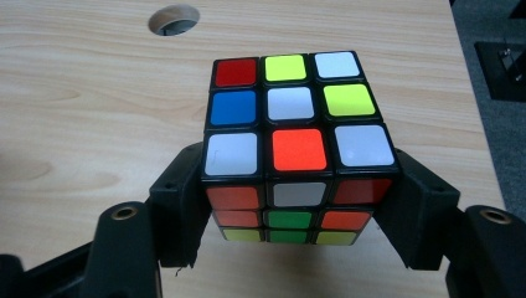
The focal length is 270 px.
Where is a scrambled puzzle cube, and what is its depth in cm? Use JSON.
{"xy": [300, 173], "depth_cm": 7.1}
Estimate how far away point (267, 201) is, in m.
0.080
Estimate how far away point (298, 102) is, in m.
0.084
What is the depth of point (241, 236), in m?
0.100
